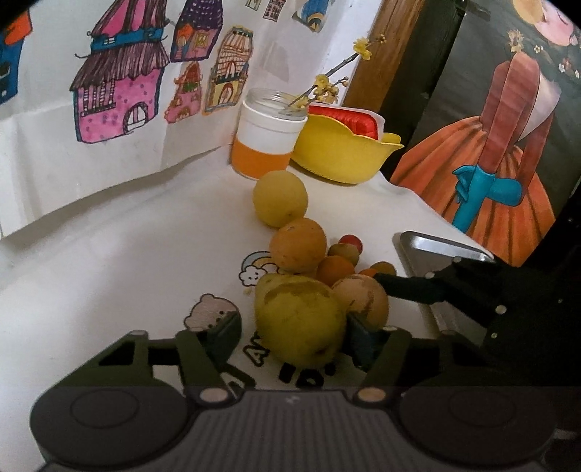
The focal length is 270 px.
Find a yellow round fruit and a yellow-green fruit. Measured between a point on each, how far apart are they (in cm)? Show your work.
Yellow round fruit: pixel (297, 248), depth ≈ 20.6 cm
Yellow-green fruit: pixel (301, 320), depth ≈ 13.3 cm
Gap in the image plane ≈ 3.8 cm
Depth gap = 20.6 - 13.3 = 7.3 cm
Straight-line distance = sqrt(gap in the image plane^2 + depth gap^2) = sqrt(3.8^2 + 7.3^2) = 8.2 cm
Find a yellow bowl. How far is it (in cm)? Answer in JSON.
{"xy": [327, 148], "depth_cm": 34.7}
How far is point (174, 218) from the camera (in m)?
0.23
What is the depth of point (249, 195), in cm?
29.8
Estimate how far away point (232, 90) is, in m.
0.26
